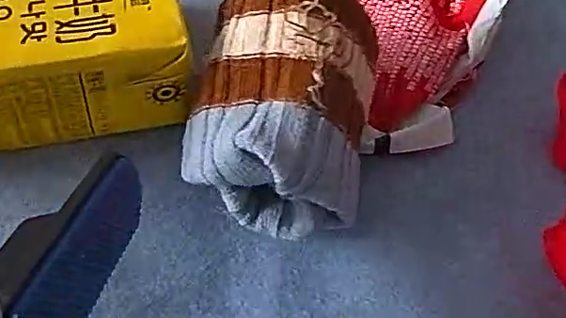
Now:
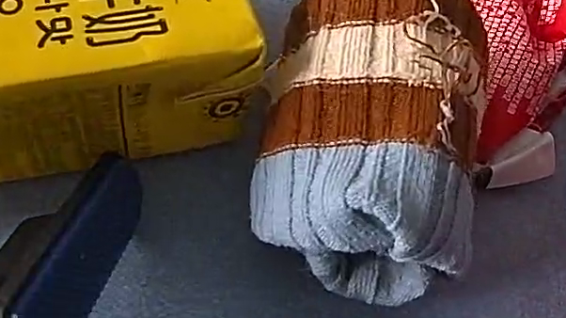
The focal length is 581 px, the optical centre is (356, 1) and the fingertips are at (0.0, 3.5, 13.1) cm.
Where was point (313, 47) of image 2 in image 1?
[226, 32]
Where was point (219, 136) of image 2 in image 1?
[165, 120]
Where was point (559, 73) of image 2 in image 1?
[460, 56]
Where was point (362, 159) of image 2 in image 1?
[252, 113]
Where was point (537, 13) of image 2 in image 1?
[447, 6]
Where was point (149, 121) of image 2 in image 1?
[107, 103]
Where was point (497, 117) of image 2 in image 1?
[400, 92]
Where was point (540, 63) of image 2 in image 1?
[438, 47]
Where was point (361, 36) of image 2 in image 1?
[259, 22]
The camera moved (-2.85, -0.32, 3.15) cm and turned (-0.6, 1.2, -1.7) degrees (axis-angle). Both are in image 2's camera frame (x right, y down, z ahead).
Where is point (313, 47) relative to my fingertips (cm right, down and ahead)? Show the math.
In image 1: (226, 32)
Lens distortion: small
Without the rotation = (226, 32) rotated by (0.6, -1.2, 1.7) degrees = (212, 22)
Disparity in x = 212 − 313 = -101 px
Pixels from centre = 212 − 356 = -144 px
Depth = (focal length × move right − pixels from centre × move ahead) / disparity = (581 × (-2.85) − (-144) × 3.15) / (-101) = (-1655.85 − (-453.6)) / (-101) = -1202.25 / (-101) = 11.9 cm
Right of the camera = (x − centre x) × depth / focal length = (313 − 356) × 11.9 / 581 = -0.9 cm
Down from the camera = (y − centre y) × depth / focal length = (47 − 1) × 11.9 / 581 = 0.9 cm
From the fingertips = (right, down, depth) − fingertips = (-0.9, 0.9, 11.9) − (0.0, 3.5, 13.1) = (-0.9, -2.6, -1.2) cm
Is that point where the fingertips would close? no
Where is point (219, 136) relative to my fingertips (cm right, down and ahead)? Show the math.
In image 1: (165, 120)
Lens distortion: too large to triangulate
Estimated depth ≈ 12.6 cm
Right of the camera ≈ -3.1 cm
Down from the camera ≈ 3.1 cm
From the fingertips = (right, down, depth) − fingertips = (-3.1, 3.1, 12.6) − (0.0, 3.5, 13.1) = (-3.1, -0.4, -0.5) cm
Is that point where the fingertips would close? maybe
